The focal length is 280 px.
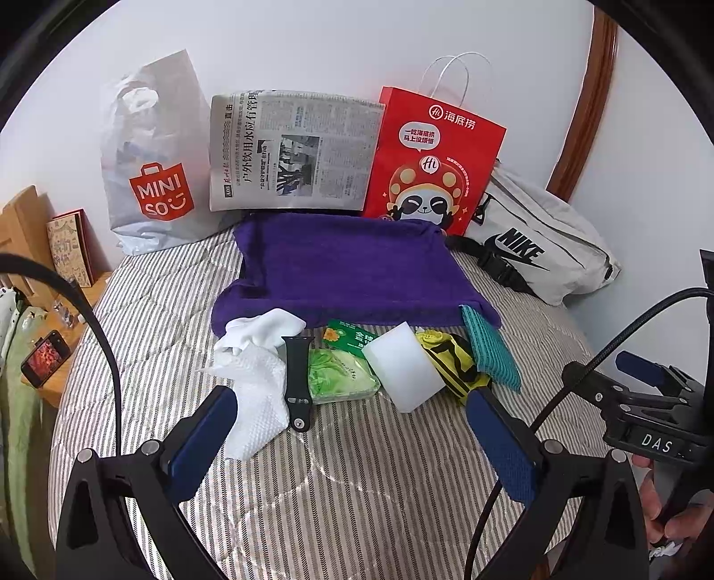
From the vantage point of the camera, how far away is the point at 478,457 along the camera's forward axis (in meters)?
0.244

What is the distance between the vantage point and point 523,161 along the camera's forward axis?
0.530 metres

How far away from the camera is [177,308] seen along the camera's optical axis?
0.311m

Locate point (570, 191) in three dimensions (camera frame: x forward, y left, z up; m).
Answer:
(0.541, -0.622, 0.336)

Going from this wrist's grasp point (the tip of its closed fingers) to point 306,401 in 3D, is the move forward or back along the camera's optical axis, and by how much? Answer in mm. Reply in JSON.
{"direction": "forward", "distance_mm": 111}

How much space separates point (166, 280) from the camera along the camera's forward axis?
33.5 centimetres

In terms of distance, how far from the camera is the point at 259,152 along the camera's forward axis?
361mm

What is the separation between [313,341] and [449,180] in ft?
1.223

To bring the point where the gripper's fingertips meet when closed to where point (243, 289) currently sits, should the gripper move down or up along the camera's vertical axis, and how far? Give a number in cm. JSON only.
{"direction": "up", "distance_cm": 5.8}

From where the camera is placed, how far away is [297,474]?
0.694 feet

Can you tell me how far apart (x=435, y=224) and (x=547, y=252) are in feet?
0.778

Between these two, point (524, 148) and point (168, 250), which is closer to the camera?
point (168, 250)

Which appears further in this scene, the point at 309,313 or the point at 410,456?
the point at 309,313

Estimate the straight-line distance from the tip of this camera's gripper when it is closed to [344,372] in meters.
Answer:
0.129

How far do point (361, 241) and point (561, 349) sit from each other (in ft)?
1.377

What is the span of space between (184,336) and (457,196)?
505 millimetres

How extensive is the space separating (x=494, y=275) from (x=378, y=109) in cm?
37.3

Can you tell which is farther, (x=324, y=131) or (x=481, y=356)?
(x=324, y=131)

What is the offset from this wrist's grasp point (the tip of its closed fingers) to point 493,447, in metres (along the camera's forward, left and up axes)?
(-0.051, -0.051, -0.015)

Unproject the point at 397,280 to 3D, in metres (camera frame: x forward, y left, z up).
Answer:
(0.413, -0.068, 0.044)

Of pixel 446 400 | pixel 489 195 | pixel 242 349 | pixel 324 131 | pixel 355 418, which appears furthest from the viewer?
pixel 489 195

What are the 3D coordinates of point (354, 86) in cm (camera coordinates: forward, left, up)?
(37.6, -0.4, 40.6)

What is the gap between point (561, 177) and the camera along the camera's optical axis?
534 mm

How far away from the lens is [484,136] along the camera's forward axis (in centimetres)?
37.9

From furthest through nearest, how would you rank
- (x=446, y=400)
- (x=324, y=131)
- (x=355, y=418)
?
1. (x=324, y=131)
2. (x=446, y=400)
3. (x=355, y=418)

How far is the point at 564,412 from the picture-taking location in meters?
0.295

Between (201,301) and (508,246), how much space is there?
54.4cm
